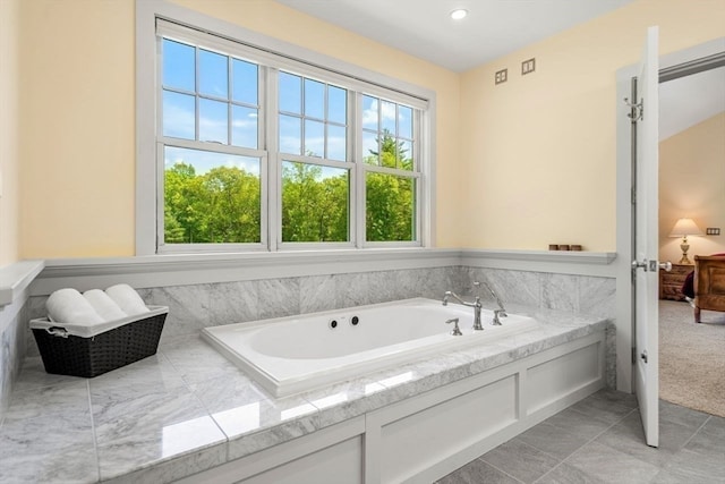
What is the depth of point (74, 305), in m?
1.604
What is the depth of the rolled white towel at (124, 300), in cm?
181.9
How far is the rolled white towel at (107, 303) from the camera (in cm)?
170.1
